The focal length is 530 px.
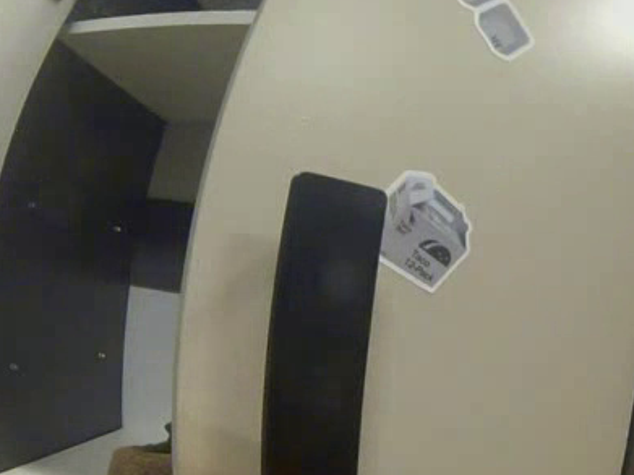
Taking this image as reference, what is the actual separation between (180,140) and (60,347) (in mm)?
320

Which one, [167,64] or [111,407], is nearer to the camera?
[167,64]

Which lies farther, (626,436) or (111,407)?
(111,407)

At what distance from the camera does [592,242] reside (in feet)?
0.829

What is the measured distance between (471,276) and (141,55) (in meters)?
0.403

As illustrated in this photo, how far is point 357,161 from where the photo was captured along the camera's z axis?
243 millimetres

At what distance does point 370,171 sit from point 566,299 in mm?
127

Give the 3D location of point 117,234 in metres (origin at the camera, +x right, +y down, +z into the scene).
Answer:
(-0.244, -0.009, 0.594)

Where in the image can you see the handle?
(321, 336)

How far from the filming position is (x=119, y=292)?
60.7cm

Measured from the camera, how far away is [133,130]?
58.8cm

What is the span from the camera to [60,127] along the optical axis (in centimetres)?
45.2

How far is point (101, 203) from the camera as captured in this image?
552mm

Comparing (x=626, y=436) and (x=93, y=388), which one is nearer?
(x=626, y=436)

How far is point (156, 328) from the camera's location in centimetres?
61.8

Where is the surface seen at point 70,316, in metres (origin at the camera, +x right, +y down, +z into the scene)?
(-0.274, 0.085, 0.511)

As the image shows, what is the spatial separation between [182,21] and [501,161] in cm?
31.2

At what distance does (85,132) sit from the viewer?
495 millimetres
